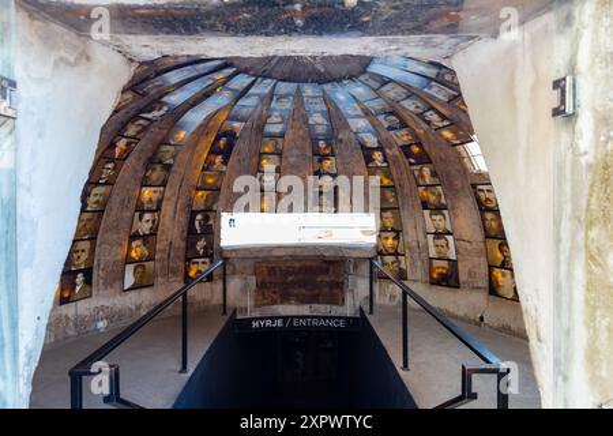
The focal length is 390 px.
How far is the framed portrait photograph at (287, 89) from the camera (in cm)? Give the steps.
Edge pixels: (275, 88), (296, 88)
Physical size ~ 33.8 cm
Size in pixels = 296 - 275 = 21 px
Depth = focal length * physical size / size in pixels = 390 * 33.8 / 21 = 627.7 cm
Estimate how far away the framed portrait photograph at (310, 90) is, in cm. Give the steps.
Edge pixels: (301, 90), (322, 90)
Physical size ~ 33.2 cm
Size in pixels = 322 - 301 = 21 px
Depth = focal length * physical size / size in pixels = 390 * 33.2 / 21 = 616.6 cm
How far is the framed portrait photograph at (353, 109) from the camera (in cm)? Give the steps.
Edge pixels: (340, 105), (364, 116)
Physical size ~ 43.5 cm
Size in pixels = sqrt((364 - 340)**2 + (116 - 105)**2) = 26 px
Depth = focal length * physical size / size in pixels = 390 * 43.5 / 26 = 652.5 cm
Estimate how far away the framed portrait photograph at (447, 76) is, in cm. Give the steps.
Edge pixels: (436, 76), (458, 84)
Physical size ~ 26.0 cm
Size in pixels = sqrt((458 - 436)**2 + (84 - 76)**2) = 23 px
Depth = focal length * physical size / size in pixels = 390 * 26.0 / 23 = 440.9 cm
